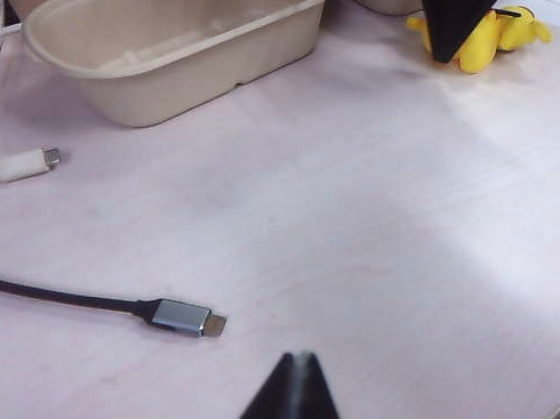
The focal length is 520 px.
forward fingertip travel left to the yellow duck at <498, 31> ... 273 millimeters
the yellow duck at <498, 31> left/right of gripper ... right
